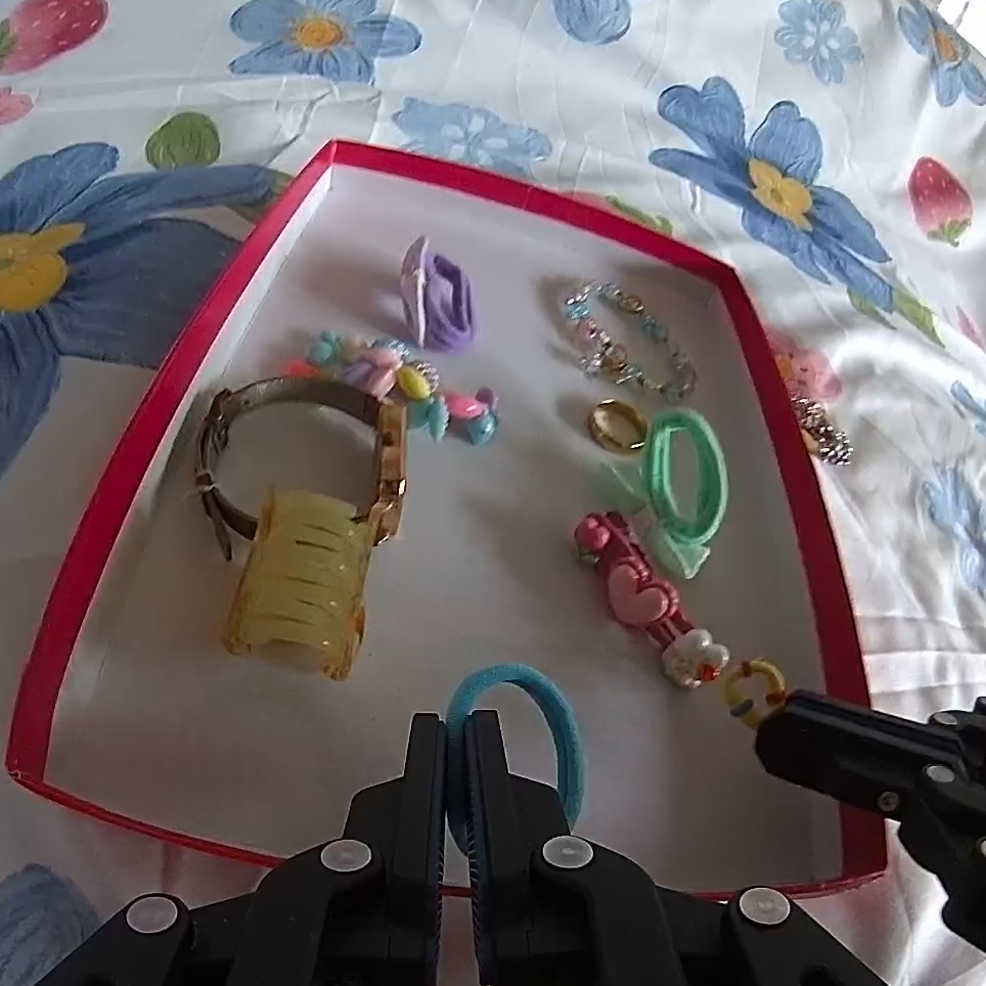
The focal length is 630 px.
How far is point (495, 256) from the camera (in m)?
0.260
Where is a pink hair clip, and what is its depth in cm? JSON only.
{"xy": [643, 601], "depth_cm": 17.0}
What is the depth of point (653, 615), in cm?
16.9
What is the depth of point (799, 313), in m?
0.345
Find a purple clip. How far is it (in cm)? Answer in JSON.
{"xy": [439, 302], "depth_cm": 21.5}
